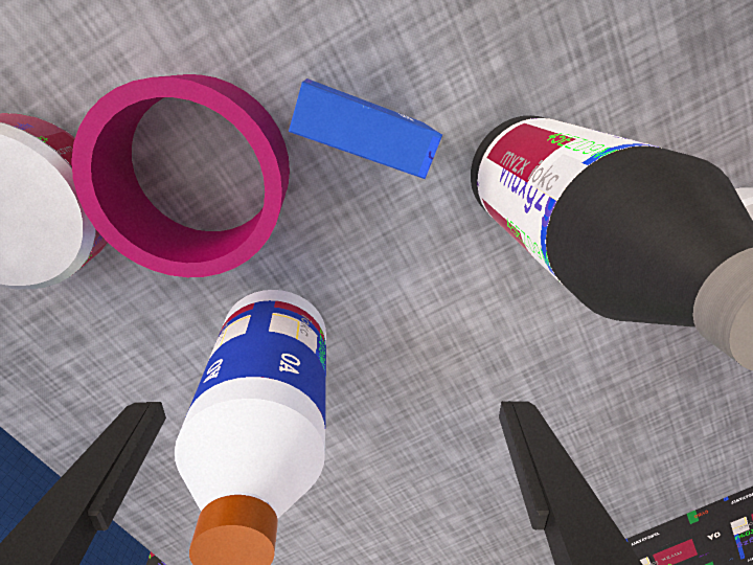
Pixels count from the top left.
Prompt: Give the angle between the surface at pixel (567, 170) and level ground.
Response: 90°.

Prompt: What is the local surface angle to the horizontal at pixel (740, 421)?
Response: 0°.

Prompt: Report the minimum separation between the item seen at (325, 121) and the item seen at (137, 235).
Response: 1.0 centimetres.

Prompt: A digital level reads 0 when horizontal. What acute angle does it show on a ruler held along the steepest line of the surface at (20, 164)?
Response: 0°.

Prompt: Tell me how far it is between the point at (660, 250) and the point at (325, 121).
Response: 14.0 centimetres.

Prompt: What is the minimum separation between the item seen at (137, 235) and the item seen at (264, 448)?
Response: 3.5 centimetres.

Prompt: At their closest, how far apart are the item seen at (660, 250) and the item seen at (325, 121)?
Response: 3.5 centimetres.

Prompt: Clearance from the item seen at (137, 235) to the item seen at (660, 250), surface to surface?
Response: 10.3 centimetres.

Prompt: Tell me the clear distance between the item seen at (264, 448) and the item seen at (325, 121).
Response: 10.0 centimetres.

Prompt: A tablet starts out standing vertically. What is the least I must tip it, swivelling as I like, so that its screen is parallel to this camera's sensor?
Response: 65°.

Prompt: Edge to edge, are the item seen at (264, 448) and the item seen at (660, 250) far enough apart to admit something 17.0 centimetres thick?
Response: Nope.

